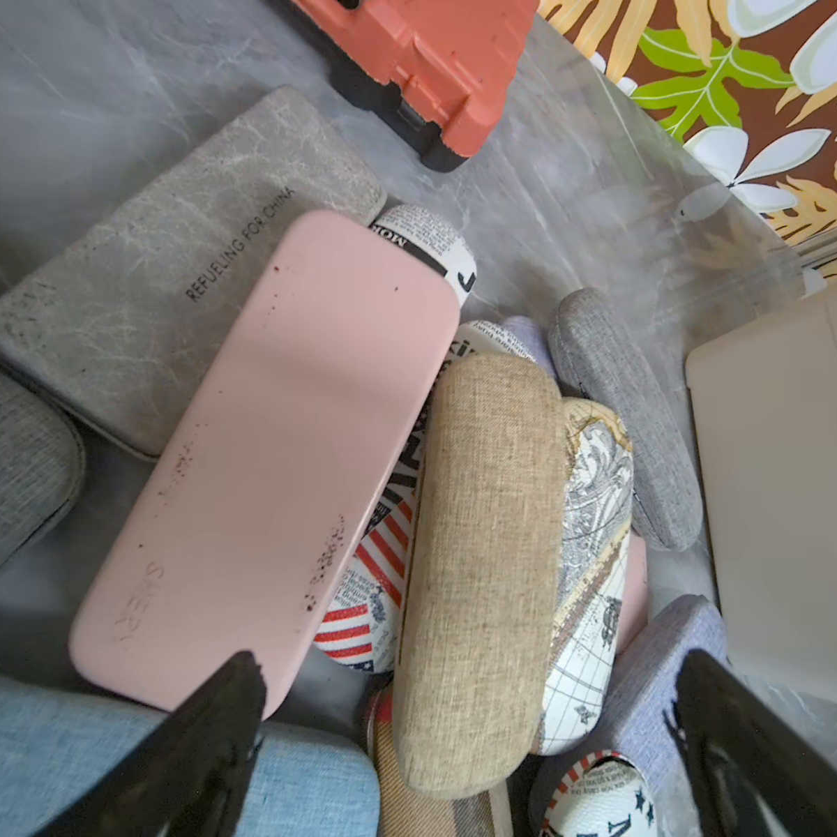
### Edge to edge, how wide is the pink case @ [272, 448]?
I'd say 6.8cm.

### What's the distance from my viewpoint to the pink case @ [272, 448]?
The pink case @ [272, 448] sits about 15.6cm away.

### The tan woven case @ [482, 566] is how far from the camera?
The tan woven case @ [482, 566] sits about 17.3cm away.

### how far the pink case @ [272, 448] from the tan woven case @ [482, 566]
Close to 8.4cm.

